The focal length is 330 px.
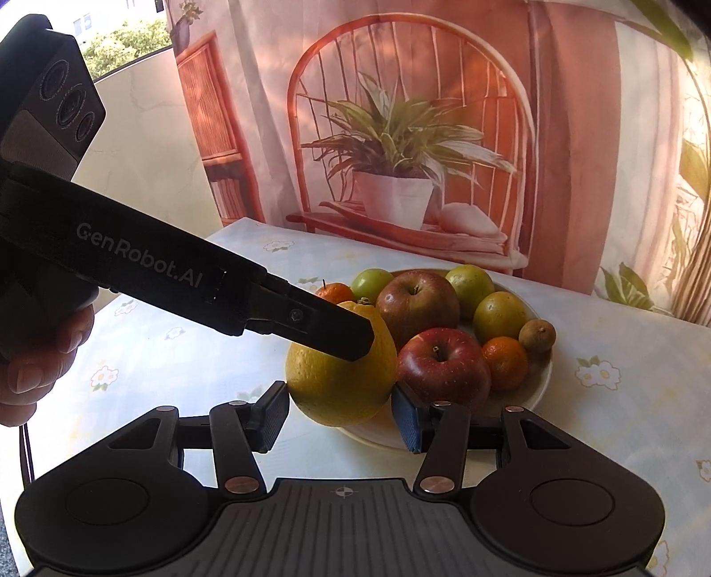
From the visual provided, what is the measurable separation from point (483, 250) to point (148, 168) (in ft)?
3.15

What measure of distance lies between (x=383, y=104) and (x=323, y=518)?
48.6 cm

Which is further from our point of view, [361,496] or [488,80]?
[488,80]

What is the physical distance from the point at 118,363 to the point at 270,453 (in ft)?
0.77

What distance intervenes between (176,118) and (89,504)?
105.6 cm

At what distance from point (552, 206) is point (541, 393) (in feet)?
0.97

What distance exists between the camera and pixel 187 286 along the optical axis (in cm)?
7.2

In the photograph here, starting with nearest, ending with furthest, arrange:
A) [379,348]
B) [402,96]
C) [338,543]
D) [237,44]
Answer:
[338,543]
[379,348]
[402,96]
[237,44]

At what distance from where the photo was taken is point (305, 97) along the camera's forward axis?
0.46 metres

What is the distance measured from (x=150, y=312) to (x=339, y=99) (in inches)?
16.29

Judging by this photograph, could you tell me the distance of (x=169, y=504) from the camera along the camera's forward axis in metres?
0.05

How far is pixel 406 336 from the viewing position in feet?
0.75

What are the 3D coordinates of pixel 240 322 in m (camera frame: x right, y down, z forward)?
(-0.024, 0.003, 0.079)

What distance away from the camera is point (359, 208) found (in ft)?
1.81

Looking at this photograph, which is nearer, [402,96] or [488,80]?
[488,80]

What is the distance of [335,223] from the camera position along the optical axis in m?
0.61

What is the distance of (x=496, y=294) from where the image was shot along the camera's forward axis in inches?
9.45

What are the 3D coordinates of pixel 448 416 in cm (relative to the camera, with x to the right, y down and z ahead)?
(3.1, 3.0, 8.8)

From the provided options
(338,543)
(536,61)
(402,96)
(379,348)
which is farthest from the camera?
(402,96)

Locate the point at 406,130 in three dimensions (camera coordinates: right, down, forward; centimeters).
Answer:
(9.3, -25.1, 40.7)

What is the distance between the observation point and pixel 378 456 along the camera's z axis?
201 millimetres

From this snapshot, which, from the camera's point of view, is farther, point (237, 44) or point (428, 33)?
point (237, 44)

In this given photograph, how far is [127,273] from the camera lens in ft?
0.22
